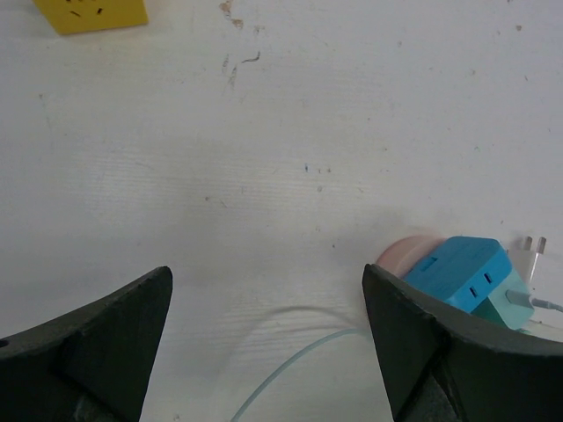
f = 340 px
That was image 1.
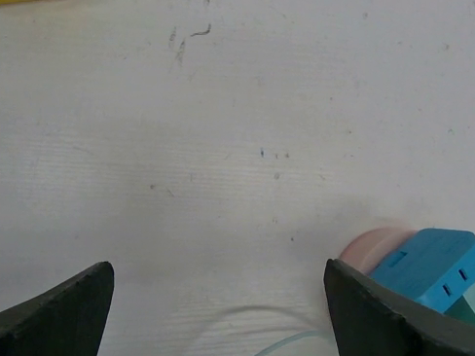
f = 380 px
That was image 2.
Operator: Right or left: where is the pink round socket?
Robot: right
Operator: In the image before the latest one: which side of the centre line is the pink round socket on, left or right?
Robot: right
